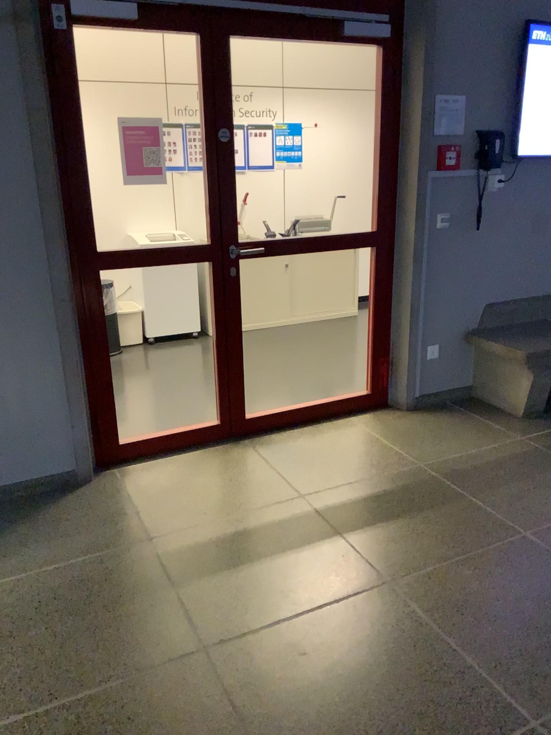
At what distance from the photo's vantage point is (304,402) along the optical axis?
3.65 metres

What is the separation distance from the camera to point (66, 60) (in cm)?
262

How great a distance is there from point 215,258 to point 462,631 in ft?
6.68

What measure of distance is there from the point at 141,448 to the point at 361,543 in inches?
52.6

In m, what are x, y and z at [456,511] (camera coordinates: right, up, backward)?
(0.80, -0.67, -2.69)

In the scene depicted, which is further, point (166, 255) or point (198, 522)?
point (166, 255)

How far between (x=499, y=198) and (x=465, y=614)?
2.57 m

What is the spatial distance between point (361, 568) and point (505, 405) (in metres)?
1.81

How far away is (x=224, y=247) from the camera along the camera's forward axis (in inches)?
123

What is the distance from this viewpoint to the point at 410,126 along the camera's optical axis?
331 cm

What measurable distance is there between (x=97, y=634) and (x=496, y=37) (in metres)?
3.52

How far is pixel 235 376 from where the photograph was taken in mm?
3354

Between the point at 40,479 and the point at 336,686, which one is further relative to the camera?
the point at 40,479

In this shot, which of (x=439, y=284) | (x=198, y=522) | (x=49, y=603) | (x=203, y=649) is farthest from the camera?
(x=439, y=284)

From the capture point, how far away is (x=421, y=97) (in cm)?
325

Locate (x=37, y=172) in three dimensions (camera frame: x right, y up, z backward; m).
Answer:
(-1.02, 0.80, -2.60)

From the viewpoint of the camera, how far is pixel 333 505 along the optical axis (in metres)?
2.76

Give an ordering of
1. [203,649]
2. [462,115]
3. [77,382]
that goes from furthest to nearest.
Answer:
[462,115], [77,382], [203,649]

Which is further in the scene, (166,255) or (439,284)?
(439,284)

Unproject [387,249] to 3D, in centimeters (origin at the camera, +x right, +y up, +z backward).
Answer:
(66, 64, -356)

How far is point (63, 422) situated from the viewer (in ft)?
9.55

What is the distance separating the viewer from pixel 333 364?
473 cm

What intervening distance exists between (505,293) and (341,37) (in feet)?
6.17
